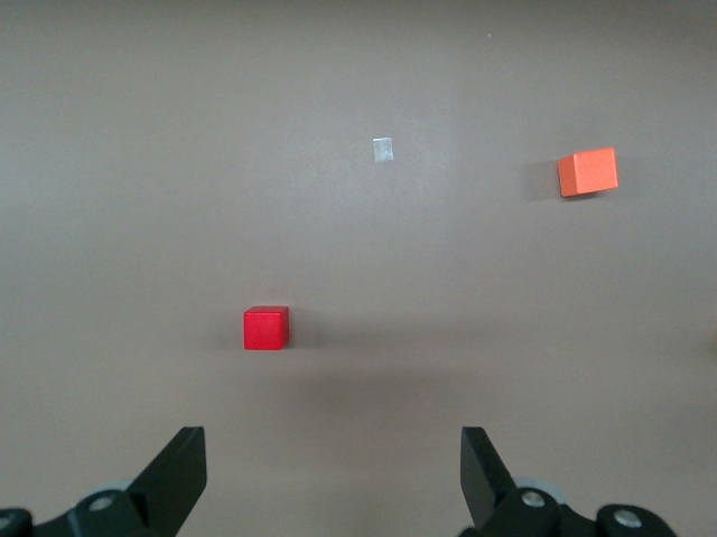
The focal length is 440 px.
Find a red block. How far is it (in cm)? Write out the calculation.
Location: (266, 327)
Endpoints: (266, 307), (266, 350)
Apparent span = 350 − 307 = 43 px
Real span ≈ 5.4 cm
Depth = focal length × real span ÷ apparent span = 440 × 5.4 ÷ 43 = 55.3 cm
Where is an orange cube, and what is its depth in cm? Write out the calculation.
Location: (587, 170)
Endpoints: (583, 151), (590, 194)
Apparent span = √((590 − 583)² + (194 − 151)²) = 44 px
Real span ≈ 5.3 cm
Depth = focal length × real span ÷ apparent span = 440 × 5.3 ÷ 44 = 53.0 cm
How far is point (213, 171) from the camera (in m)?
0.580
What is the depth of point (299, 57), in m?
0.565
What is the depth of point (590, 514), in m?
0.602
